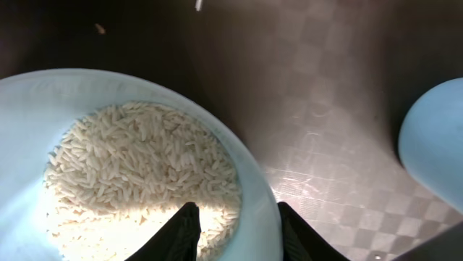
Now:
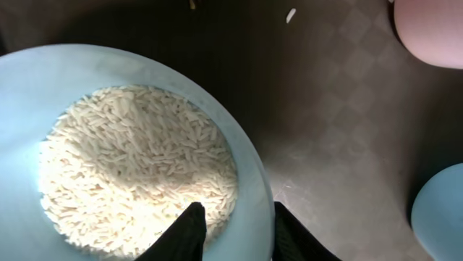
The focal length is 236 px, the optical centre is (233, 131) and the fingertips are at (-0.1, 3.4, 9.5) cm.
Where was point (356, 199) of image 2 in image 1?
[340, 159]
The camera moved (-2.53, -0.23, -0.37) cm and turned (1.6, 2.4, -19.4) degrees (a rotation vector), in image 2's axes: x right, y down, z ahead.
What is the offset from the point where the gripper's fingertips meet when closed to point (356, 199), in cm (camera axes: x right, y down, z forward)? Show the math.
Match in image 1: (340, 159)
Lens distortion: small
With the camera's turn undone = (340, 159) rotated by (-1.6, -2.4, 19.4) degrees = (313, 197)
Disparity in x = 313 - 356 = -43 px
Pixels from centre = 313 - 233 = 80 px
Depth = (focal length * move right - pixels from centre * move ahead) / disparity = (236 * (-2.53) - 80 * (-0.37)) / (-43) = (-597.08 - (-29.6)) / (-43) = -567.48 / (-43) = 13.2 cm
Right of the camera = (x - centre x) * depth / focal length = (356 - 233) * 13.2 / 236 = 6.9 cm
Down from the camera = (y - centre y) * depth / focal length = (199 - 131) * 13.2 / 236 = 3.8 cm
From the fingertips = (right, down, depth) - fingertips = (6.9, 3.8, 13.2) - (-0.1, 3.4, 9.5) = (7.0, 0.4, 3.7) cm
Would closing now pinch that exact spot? no
